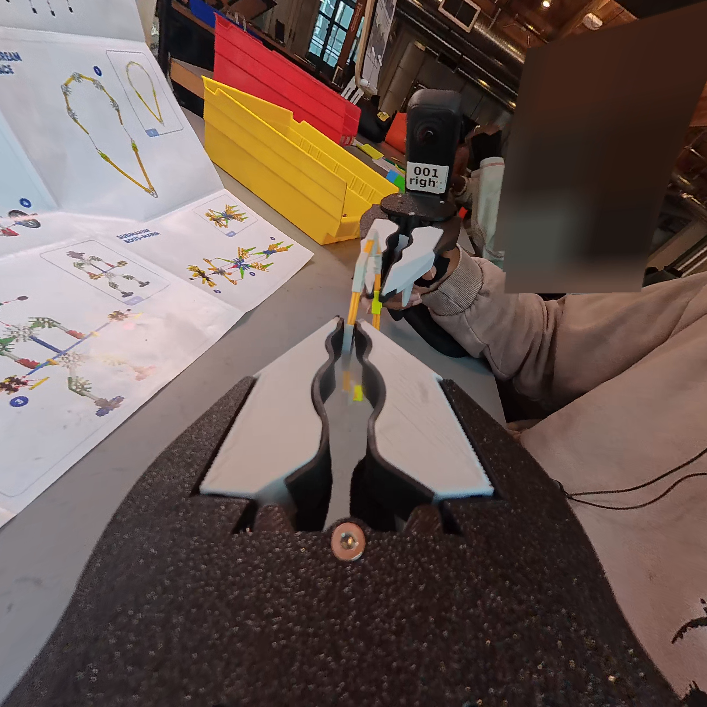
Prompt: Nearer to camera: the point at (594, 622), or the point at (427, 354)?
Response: The point at (594, 622).

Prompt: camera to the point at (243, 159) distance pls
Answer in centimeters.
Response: Approx. 47.8 cm.

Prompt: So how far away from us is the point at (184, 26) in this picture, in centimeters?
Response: Approx. 220.4 cm.

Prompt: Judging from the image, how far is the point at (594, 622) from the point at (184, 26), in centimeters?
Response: Approx. 352.5 cm.

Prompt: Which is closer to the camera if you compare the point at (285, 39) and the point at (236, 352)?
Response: The point at (236, 352).

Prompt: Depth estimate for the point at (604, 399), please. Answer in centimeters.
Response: Approx. 28.7 cm.

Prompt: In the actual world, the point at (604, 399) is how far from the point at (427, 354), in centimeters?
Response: Approx. 18.6 cm.

